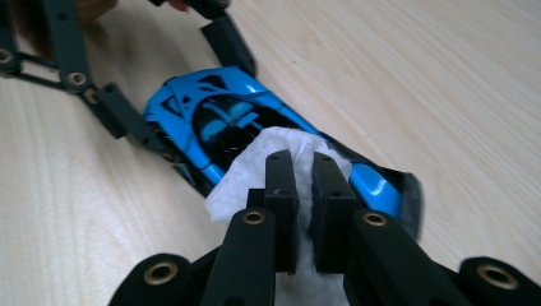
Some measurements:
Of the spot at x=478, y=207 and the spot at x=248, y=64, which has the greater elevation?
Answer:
The spot at x=248, y=64.
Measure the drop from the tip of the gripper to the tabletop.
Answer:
4.1 centimeters.
